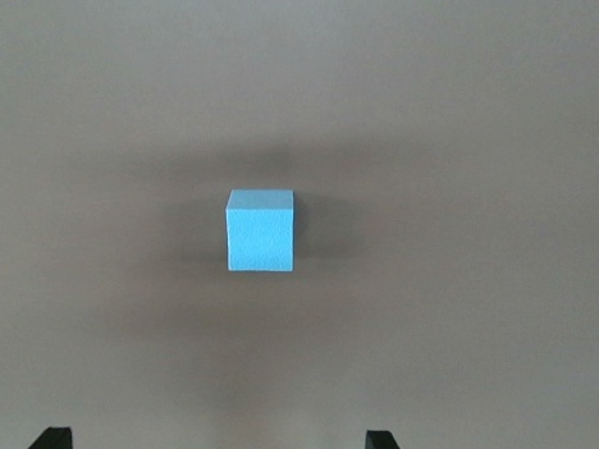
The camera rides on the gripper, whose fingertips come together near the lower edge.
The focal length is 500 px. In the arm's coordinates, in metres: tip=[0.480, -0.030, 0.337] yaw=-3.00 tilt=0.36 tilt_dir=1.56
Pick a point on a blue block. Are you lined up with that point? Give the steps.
Blue block: pixel (257, 214)
Spot straight below the gripper: (259, 163)
Error right in the picture ~ 0.000 m
Error up in the picture ~ -0.029 m
Picture right, in the arm's axes = (cos(yaw), sin(yaw)) = (cos(-3.00), sin(-3.00)) = (-0.990, -0.141)
Picture up, in the arm's axes = (-sin(yaw), cos(yaw)) = (0.141, -0.990)
Move = error right * picture right + error up * picture up = 0.000 * (-0.990, -0.141) + (-0.029) * (0.141, -0.990) = (-0.004, 0.029) m
Target = tip + move = (0.480, -0.030) + (-0.004, 0.029) = (0.476, -0.001) m
Distance to move = sqrt((-0.004)**2 + 0.029**2) = 0.029 m
Lined up (within 0.02 m)? 0.029 >= 0.02, so no
